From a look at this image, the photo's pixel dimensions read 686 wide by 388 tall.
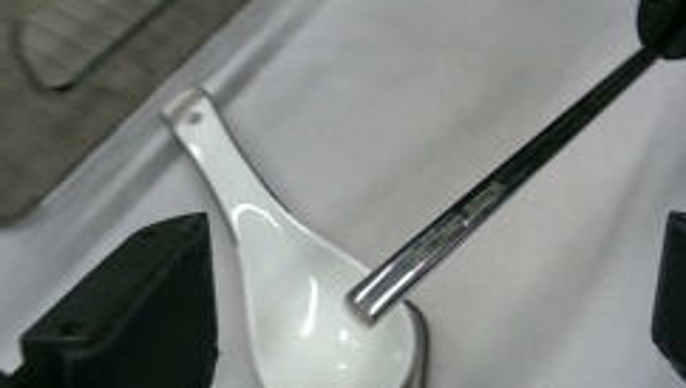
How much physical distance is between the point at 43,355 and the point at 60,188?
0.516 ft

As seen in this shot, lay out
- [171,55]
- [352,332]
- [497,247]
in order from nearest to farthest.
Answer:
[352,332] → [497,247] → [171,55]

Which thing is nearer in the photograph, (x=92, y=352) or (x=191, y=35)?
(x=92, y=352)

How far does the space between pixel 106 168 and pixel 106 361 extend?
15.8cm

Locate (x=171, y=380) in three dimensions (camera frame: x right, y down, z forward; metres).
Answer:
(-0.023, 0.025, 0.084)

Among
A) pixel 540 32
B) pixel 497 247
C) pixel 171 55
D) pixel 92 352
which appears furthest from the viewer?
pixel 540 32

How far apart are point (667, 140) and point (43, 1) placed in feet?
0.680

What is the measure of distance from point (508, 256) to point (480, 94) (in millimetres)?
68

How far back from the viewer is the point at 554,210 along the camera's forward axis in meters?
0.203

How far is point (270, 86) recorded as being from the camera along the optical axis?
0.232 m

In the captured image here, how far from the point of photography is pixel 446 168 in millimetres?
213

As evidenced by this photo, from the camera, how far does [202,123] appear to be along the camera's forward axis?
20.8 centimetres

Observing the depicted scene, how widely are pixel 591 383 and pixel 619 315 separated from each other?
25mm

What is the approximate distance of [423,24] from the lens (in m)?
0.250

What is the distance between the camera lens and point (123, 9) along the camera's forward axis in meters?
0.199

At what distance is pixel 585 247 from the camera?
0.195 meters

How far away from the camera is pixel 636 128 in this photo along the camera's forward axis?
22.2 cm

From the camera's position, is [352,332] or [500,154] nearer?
[352,332]

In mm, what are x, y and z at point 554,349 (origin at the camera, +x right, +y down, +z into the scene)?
(63, 46, 178)

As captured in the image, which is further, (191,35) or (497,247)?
(191,35)

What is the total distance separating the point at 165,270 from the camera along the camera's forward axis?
0.082 m

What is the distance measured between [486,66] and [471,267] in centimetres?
8.8

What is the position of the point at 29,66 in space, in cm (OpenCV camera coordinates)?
(-8.4, -3.4, 17.3)
